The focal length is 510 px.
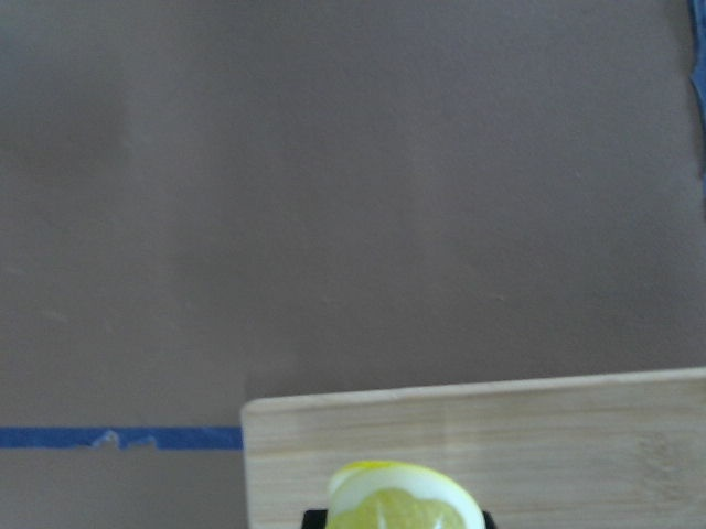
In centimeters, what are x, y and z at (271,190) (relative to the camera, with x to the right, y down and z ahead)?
(-3.9, -3.5, 24.3)

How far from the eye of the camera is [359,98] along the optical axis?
0.240 m

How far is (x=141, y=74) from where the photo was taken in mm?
262

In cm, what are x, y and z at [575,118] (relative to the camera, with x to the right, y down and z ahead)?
(9.6, -6.3, 22.1)

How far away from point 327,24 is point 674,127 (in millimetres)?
162

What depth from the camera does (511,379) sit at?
21.4cm

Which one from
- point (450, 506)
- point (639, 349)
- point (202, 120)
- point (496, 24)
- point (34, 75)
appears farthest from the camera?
point (34, 75)

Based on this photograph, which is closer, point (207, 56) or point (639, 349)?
point (639, 349)

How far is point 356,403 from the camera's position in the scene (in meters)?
0.206

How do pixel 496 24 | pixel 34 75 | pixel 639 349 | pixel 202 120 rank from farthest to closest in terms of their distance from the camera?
pixel 34 75
pixel 202 120
pixel 496 24
pixel 639 349

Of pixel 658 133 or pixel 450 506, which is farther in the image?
pixel 658 133

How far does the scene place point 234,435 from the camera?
232 millimetres

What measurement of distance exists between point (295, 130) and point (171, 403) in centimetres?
14.2

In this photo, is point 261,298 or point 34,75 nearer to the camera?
point 261,298

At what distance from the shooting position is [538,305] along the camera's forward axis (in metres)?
0.215

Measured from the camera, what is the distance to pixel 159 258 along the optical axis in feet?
0.819

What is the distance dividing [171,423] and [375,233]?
0.131 m

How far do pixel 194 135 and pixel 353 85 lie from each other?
0.082 metres

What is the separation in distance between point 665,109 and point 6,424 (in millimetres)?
342

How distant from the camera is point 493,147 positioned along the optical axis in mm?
226

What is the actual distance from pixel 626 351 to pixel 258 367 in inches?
6.19

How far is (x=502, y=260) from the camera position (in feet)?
0.722

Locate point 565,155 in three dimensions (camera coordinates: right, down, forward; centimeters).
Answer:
(9.1, -4.6, 22.0)
